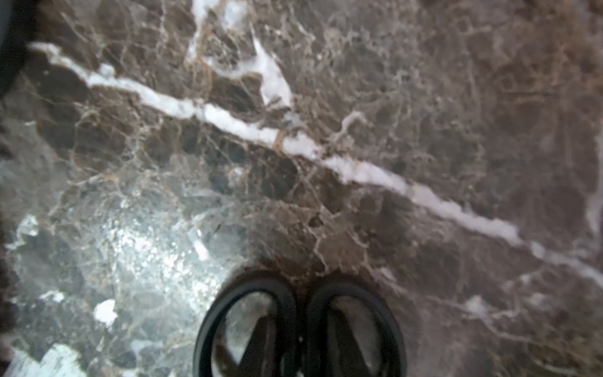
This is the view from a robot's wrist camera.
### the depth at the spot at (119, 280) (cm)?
9.9 cm

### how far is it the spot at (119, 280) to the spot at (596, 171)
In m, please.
0.158 m

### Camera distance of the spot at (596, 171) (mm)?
91 mm

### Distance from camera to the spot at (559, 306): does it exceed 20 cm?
No

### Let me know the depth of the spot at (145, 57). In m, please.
0.084 m

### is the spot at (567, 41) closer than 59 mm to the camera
No

